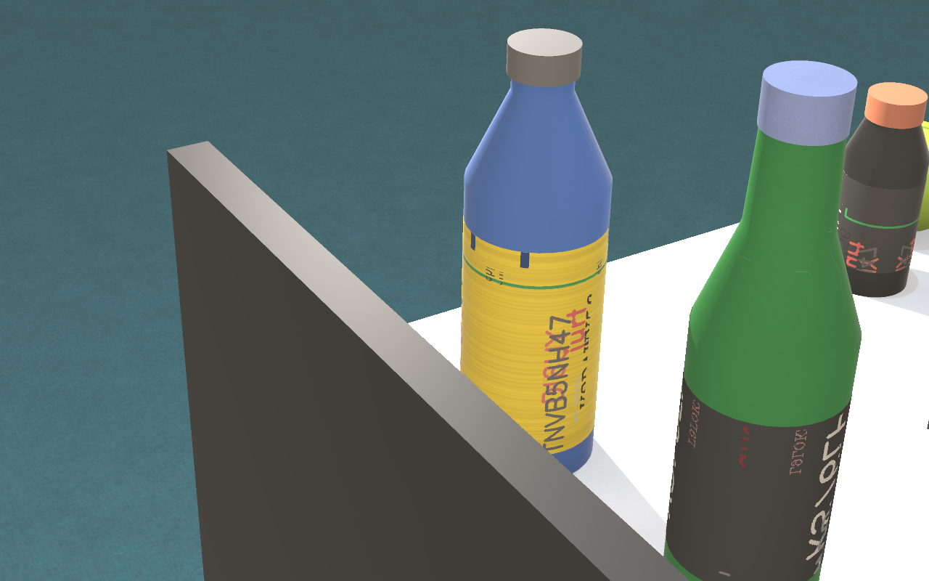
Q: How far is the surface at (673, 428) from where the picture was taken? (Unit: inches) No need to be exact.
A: 29 inches or so.
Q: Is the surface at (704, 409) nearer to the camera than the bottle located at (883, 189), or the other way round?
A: That's the surface at (704, 409).
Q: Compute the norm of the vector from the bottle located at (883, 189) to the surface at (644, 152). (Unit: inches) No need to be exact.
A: Approximately 90 inches.
